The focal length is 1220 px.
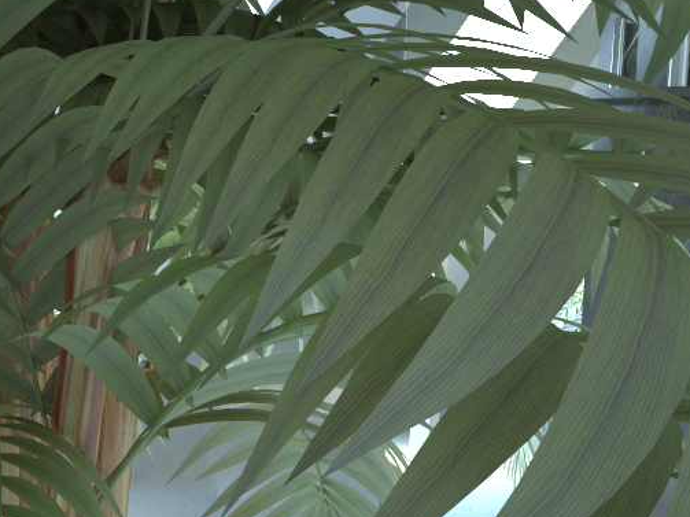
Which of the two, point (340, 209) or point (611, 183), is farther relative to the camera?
point (611, 183)

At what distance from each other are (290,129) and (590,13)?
1.49 metres

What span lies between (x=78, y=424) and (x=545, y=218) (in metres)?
0.34

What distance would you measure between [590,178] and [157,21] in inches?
15.1

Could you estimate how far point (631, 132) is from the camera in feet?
0.85

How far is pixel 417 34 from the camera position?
0.34 m

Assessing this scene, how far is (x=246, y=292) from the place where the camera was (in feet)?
1.01

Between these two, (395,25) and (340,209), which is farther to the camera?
(395,25)

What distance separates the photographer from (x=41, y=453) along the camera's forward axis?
0.47 m

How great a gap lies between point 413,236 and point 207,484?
70.8 inches

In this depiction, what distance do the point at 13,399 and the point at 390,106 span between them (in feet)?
1.23

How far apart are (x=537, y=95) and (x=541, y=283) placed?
90mm

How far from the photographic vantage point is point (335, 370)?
27 cm

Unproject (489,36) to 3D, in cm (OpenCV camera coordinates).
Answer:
(20, -31, 173)

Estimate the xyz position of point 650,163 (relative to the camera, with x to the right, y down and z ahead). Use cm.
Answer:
(6, -2, 25)

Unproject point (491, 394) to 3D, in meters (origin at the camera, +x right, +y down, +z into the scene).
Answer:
(0.03, 0.03, 0.24)

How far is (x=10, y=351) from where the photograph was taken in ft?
1.68

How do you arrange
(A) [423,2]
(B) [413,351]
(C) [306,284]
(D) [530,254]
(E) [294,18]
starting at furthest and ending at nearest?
(E) [294,18] → (A) [423,2] → (C) [306,284] → (B) [413,351] → (D) [530,254]

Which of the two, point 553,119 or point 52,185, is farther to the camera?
point 52,185

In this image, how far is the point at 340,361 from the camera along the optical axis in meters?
0.27

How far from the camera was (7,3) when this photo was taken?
1.39 feet

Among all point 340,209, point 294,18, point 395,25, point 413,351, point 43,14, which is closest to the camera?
point 340,209

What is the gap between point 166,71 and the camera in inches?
11.2
